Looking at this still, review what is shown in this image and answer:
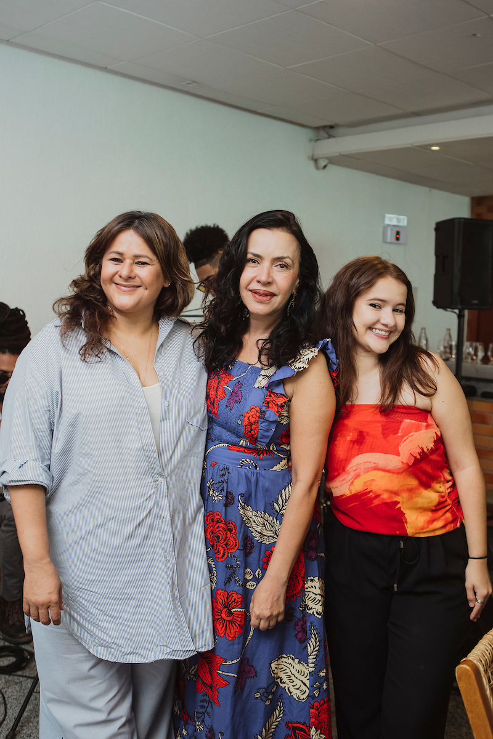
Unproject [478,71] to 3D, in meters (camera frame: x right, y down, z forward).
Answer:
(1.38, -1.77, 3.62)

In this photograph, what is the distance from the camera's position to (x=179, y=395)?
1.58 metres

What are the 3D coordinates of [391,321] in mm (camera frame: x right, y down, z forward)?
(390, -129, 1644)

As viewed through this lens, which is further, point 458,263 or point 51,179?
point 458,263

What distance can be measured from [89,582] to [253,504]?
45 cm

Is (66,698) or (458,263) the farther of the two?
(458,263)

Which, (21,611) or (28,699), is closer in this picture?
(28,699)

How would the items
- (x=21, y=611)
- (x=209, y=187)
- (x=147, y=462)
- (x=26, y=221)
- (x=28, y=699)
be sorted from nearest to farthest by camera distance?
1. (x=147, y=462)
2. (x=28, y=699)
3. (x=21, y=611)
4. (x=26, y=221)
5. (x=209, y=187)

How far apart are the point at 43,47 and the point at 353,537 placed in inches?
123

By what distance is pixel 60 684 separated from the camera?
153cm

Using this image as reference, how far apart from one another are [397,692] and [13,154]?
3.16 m

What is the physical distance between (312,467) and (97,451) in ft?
1.76

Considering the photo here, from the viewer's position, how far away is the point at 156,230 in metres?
1.57

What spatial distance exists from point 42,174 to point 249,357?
2.41 m

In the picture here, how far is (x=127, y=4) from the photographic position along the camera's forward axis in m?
2.84

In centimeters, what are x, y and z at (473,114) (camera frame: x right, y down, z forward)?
(162, -183, 435)

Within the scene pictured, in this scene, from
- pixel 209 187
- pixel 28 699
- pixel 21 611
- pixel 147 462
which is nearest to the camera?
pixel 147 462

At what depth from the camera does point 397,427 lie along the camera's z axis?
1.61 metres

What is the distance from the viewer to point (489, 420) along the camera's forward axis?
16.0 ft

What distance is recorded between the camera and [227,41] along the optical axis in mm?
3229

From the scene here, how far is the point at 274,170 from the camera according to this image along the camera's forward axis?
4766mm

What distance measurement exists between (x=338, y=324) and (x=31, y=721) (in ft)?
6.19

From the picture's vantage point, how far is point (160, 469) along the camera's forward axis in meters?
1.51
